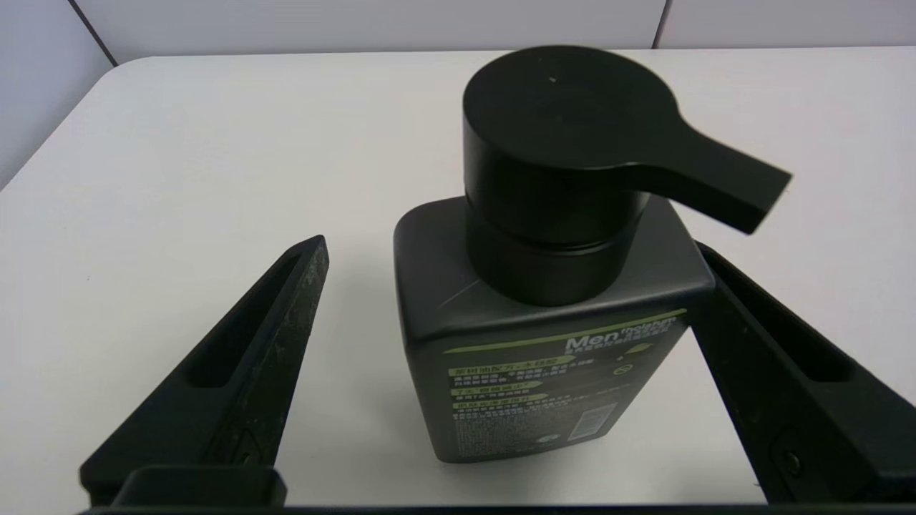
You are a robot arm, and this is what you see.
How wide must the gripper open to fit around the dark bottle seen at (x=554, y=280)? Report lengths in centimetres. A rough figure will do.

Roughly 6 centimetres.

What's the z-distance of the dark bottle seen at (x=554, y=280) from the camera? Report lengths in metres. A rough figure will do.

Roughly 0.08 metres.

